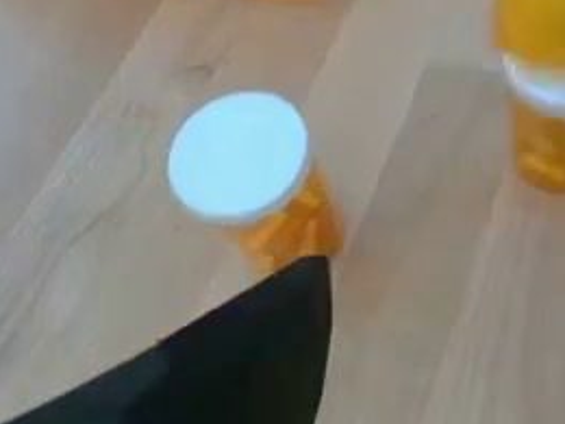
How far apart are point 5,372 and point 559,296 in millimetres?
206

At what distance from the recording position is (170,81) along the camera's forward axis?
0.336 m

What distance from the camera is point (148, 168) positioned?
317mm

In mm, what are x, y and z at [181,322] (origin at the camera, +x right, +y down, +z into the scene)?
(-35, 41, 281)

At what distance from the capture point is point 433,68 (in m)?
0.297

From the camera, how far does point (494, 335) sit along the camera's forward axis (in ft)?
0.791

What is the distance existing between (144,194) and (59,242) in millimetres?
37

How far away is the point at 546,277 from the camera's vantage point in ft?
0.799

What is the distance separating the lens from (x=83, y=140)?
0.334 meters

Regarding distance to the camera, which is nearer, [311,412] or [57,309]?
[311,412]

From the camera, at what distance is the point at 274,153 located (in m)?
0.222

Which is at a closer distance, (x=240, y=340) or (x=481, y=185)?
(x=240, y=340)

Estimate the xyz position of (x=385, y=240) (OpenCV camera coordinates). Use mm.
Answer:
(40, 11, 270)

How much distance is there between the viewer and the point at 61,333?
0.294m

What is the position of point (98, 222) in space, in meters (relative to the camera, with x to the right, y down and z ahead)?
(-0.072, 0.004, 0.313)

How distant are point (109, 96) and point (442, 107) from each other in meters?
0.152

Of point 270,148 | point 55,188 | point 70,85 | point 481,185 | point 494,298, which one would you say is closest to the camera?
point 270,148

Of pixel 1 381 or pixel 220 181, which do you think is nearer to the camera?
pixel 220 181

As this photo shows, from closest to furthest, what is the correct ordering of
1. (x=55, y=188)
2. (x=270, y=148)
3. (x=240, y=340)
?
(x=240, y=340)
(x=270, y=148)
(x=55, y=188)

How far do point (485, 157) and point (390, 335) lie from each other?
0.080 metres

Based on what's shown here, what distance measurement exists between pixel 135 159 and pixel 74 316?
69 mm

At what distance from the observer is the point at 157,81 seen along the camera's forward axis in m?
0.338

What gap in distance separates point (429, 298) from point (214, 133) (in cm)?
9.6
